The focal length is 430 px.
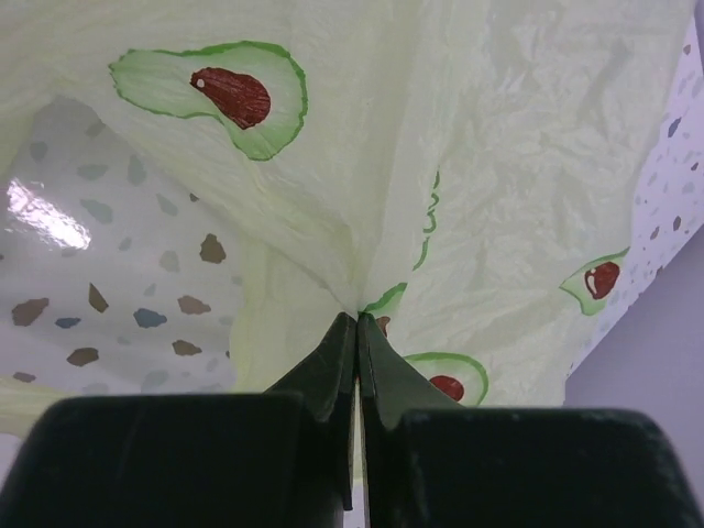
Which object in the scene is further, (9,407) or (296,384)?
(9,407)

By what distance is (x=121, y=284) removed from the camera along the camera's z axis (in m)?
0.249

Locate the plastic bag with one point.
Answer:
(495, 165)

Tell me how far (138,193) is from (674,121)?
0.482m

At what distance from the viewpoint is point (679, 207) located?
1.586 feet

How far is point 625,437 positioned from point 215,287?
0.880 ft

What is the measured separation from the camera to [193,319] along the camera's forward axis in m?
0.276

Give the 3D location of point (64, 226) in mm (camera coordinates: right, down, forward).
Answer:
(-156, -24, 226)

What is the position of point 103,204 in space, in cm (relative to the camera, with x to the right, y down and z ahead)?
(-13.8, -3.6, 23.0)

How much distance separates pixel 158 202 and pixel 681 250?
0.621 meters

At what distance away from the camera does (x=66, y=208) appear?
223 mm

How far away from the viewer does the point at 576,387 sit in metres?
0.534

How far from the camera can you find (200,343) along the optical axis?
28.5cm

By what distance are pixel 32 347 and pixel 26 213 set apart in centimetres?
7.7

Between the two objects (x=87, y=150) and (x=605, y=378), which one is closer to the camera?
(x=87, y=150)

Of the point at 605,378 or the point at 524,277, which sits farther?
the point at 605,378

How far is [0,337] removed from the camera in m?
0.231

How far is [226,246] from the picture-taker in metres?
0.269
